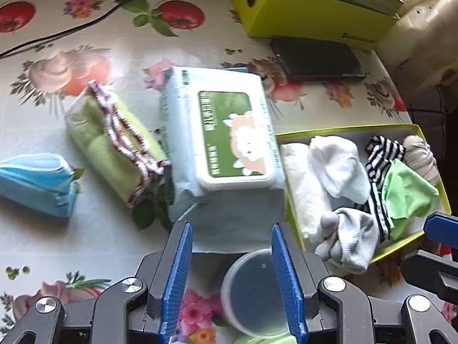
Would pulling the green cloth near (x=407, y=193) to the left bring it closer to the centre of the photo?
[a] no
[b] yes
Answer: [b] yes
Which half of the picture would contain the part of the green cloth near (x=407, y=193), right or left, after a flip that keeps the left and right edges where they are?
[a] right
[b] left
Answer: [a] right
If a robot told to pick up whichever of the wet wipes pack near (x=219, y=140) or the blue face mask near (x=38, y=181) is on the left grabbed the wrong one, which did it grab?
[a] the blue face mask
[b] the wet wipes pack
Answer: [b] the wet wipes pack
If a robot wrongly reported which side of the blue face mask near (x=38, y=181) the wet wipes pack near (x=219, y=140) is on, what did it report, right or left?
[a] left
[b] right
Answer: [a] left
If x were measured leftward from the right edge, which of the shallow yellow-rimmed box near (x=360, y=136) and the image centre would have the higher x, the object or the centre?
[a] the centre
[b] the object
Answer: [a] the centre
